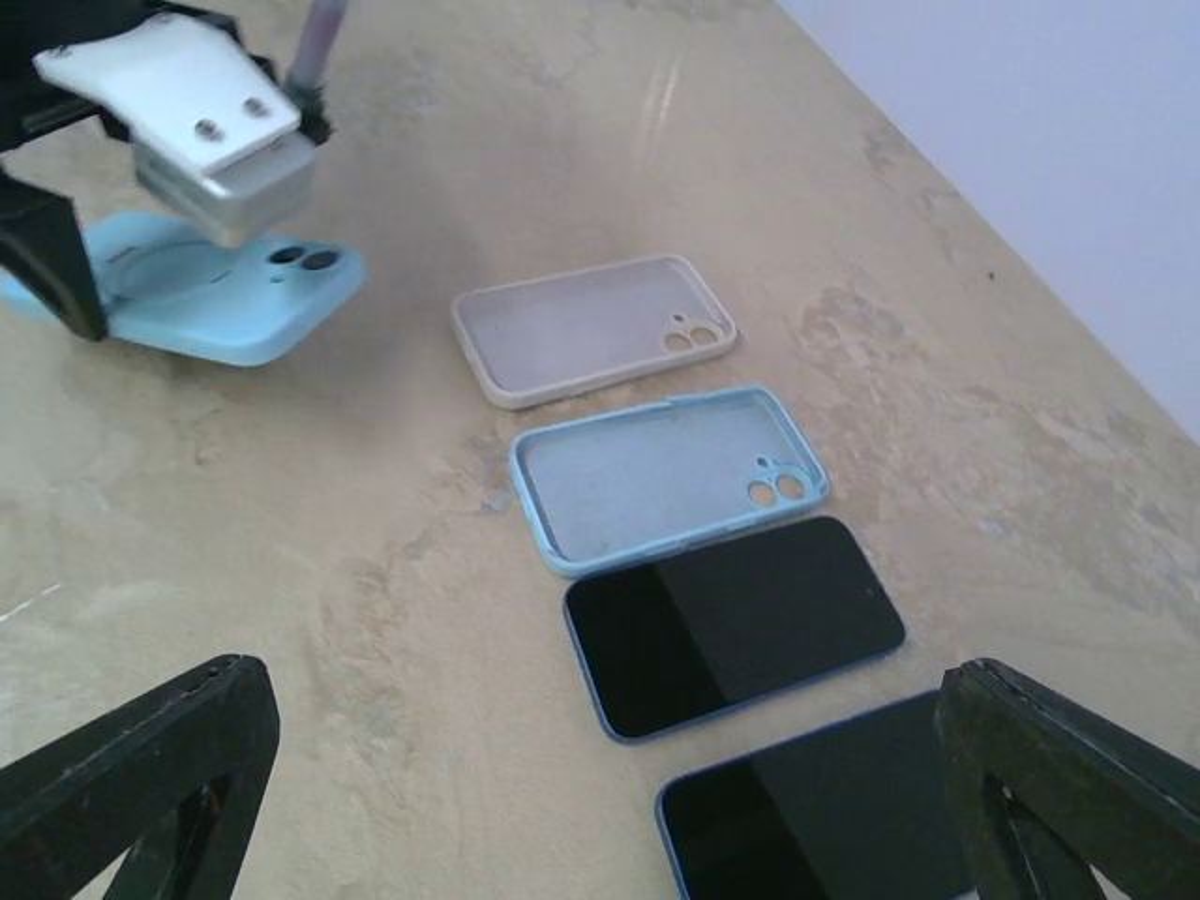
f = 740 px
The bare phones is roughly 69 mm across.
